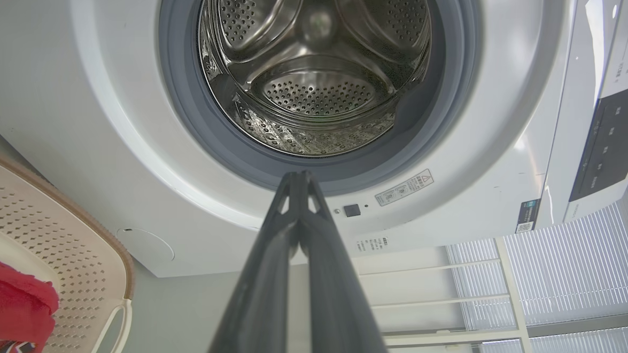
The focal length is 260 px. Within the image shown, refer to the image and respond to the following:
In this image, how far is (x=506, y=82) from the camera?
27.7cm

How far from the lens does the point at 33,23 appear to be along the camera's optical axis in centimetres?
24.4

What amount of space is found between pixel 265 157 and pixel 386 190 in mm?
188

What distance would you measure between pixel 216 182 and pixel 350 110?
46.2 cm

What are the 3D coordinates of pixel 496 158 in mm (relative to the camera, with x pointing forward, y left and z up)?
(318, -216, 22)

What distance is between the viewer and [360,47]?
612 mm

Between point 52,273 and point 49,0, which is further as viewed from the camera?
point 52,273

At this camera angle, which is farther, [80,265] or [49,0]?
[80,265]

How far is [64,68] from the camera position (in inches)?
10.80

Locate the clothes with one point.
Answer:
[6, 305]

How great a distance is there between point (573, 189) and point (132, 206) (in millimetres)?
639

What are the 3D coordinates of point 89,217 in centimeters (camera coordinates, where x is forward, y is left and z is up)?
(34.4, 30.9, -5.7)

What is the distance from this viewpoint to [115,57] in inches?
11.14

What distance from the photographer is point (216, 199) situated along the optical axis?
1.351ft

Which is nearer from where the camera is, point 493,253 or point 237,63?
point 237,63

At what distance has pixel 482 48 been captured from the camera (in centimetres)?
26.0

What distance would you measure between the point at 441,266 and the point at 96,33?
2.45 m

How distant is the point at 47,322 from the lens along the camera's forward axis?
29.3 cm
